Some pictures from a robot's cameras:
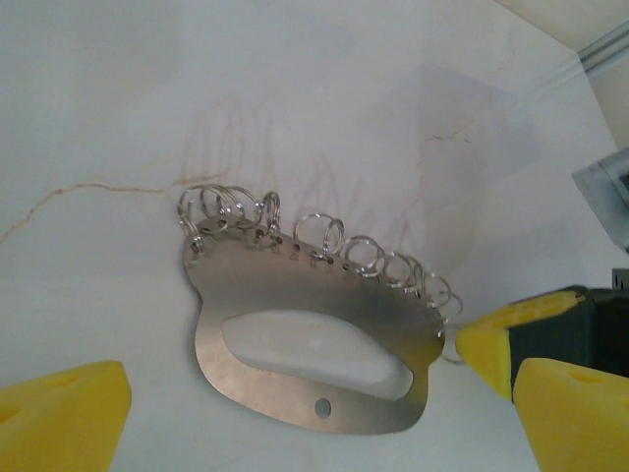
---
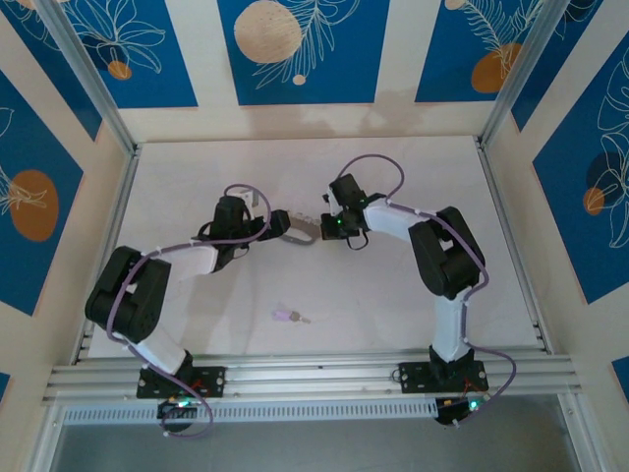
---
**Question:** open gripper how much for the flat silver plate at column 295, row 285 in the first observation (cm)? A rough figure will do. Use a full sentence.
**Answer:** The width of the flat silver plate at column 295, row 285 in the first observation is 8 cm.

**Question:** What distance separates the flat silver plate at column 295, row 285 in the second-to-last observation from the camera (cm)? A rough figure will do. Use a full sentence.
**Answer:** The estimated depth of the flat silver plate at column 295, row 285 in the second-to-last observation from the camera is 19 cm.

